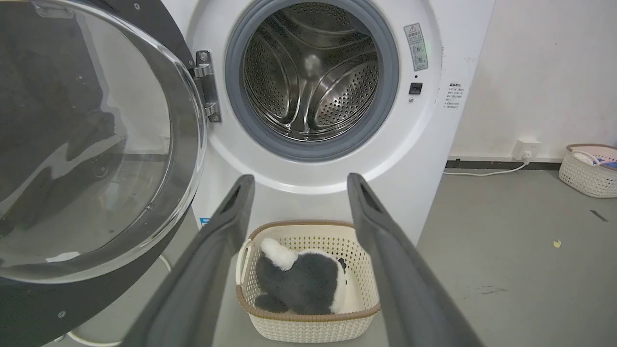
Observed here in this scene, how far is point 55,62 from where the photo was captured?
21.0 centimetres

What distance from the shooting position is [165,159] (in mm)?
343

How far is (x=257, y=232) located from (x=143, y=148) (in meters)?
0.324

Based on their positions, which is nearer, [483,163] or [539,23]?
[539,23]

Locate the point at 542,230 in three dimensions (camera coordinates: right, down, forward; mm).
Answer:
(803, 214, 756)

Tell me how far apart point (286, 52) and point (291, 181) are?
0.422 metres

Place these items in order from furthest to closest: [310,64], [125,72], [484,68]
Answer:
[484,68] > [310,64] > [125,72]

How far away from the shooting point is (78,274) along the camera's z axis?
0.727 ft

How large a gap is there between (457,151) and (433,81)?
0.771 m

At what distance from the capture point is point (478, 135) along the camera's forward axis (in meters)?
1.020

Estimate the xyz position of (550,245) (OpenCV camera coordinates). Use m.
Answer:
(0.777, 0.248, 0.703)

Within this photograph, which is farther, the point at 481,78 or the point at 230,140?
the point at 481,78

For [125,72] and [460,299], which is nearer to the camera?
[125,72]

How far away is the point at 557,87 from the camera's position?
900 mm

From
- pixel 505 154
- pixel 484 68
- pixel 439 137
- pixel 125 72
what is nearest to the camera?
pixel 125 72

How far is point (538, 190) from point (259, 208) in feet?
3.776

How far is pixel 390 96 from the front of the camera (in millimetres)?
460

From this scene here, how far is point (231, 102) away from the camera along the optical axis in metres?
0.482

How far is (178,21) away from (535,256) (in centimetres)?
108.8

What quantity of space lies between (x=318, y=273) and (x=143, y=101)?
1.441 ft

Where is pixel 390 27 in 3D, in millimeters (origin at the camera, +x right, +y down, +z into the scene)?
(148, -245, 403)

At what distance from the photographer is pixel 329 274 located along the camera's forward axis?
1.648ft

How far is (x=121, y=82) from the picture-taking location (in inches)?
10.43
